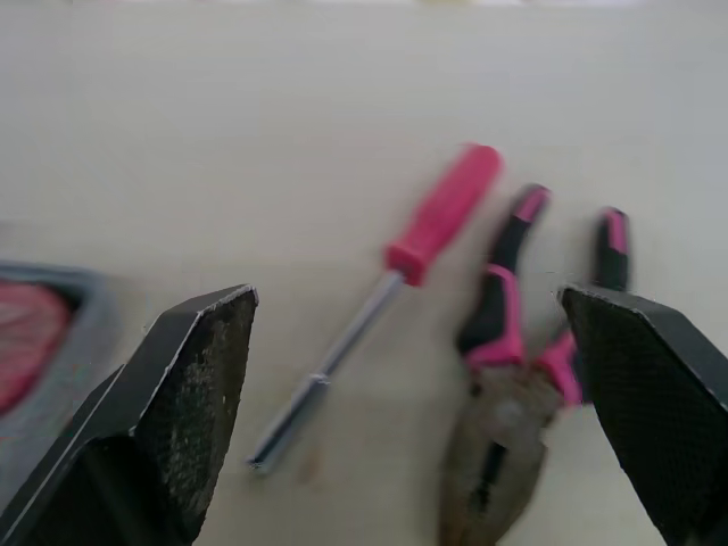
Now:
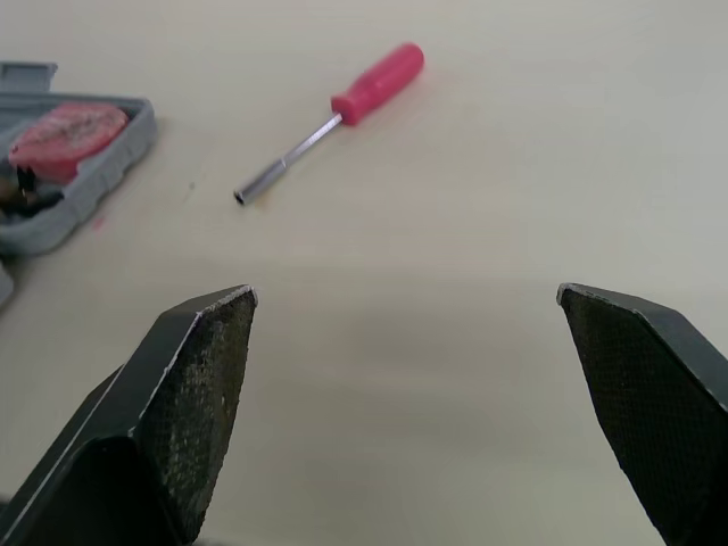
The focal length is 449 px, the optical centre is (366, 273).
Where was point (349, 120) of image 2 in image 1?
[413, 277]
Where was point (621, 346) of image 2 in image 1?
on the gripper
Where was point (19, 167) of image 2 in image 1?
out of view
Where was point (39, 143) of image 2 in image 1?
out of view
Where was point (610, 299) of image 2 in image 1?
on the gripper
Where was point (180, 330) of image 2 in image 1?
on the gripper
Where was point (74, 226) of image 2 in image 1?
out of view
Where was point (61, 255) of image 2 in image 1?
out of view
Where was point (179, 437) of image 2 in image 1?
on the gripper
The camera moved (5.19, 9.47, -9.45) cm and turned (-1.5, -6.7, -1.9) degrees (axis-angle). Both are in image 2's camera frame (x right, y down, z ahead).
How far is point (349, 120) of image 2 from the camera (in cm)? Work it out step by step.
In image 1: (413, 277)
Lens distortion: small
Corrected for the turn = (413, 277) rotated by (1.5, 6.7, 1.9) degrees = (467, 268)
Shift in y = 268 - 120 = 148 px
Pixels from centre = 268 - 273 = -5 px
Depth = (focal length · move down - pixels from centre · move ahead) / shift = (449 · 9.47 - (-5) · (-9.45)) / 148 = (4252.03 - 47.25) / 148 = 4204.78 / 148 = 28.4 cm
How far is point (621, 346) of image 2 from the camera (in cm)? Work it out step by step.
In image 1: it moves with the camera, so can't triangulate
Depth by eye ≈ 7.7 cm
